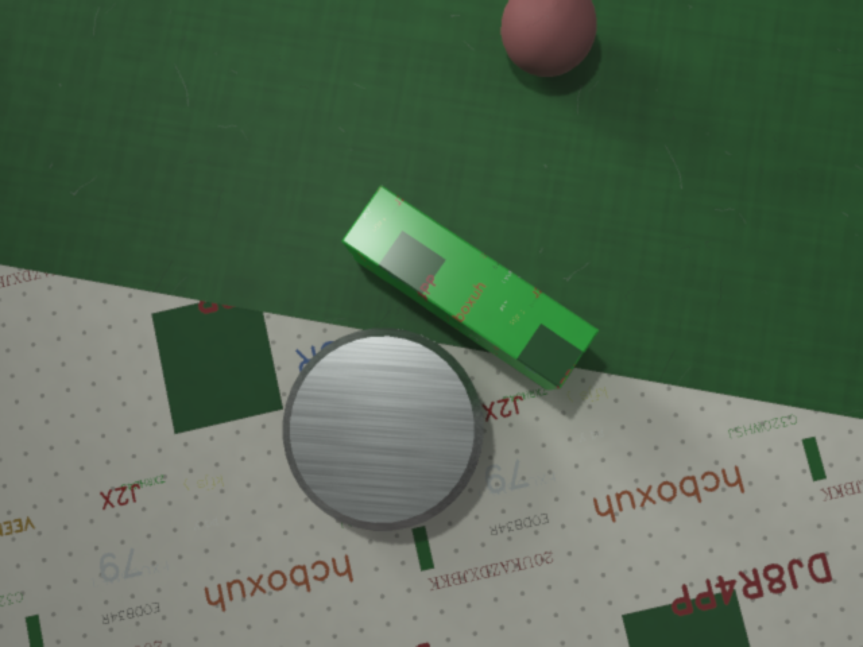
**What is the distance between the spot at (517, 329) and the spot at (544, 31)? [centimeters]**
13.0 cm

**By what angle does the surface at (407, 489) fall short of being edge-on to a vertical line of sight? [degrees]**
90°

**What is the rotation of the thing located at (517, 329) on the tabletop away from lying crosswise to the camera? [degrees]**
34°

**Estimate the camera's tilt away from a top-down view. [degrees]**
6°

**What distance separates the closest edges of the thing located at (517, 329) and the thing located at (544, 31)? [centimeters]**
8.5 cm

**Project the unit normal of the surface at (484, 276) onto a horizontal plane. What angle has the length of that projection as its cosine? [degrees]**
90°

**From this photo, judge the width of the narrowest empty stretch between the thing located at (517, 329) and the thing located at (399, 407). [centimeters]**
1.2 cm

